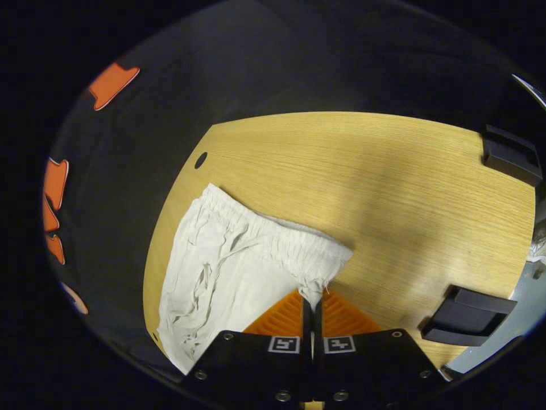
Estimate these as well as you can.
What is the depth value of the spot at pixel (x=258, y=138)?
Approximately 30.4 cm.
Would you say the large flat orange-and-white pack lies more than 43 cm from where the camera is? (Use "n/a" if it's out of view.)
n/a
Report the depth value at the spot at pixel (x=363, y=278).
Approximately 12.4 cm.
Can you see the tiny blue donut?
No.
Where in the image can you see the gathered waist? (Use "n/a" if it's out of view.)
(x=263, y=240)
